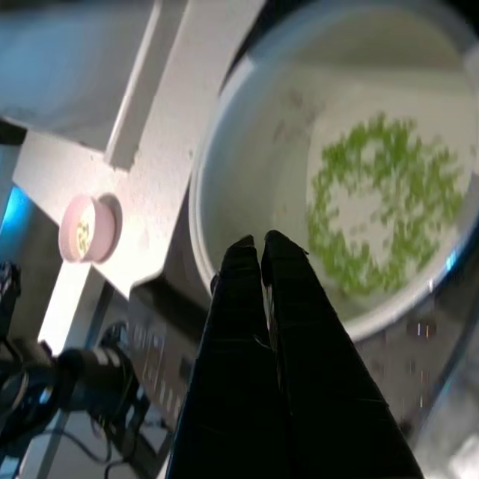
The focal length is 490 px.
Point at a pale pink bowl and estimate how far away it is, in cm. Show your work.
Position in the image: (104, 219)
Edges: (82, 261), (92, 197)
Size in pixels = √((92 - 82)² + (261 - 197)²) = 65 px
Physical size ≈ 11.1 cm
Distance from the camera = focal length · physical size / size in pixels = 490 · 11.1 / 65 = 83.7 cm
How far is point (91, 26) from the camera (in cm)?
69.5
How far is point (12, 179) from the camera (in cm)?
119.8
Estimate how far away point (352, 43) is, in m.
0.34
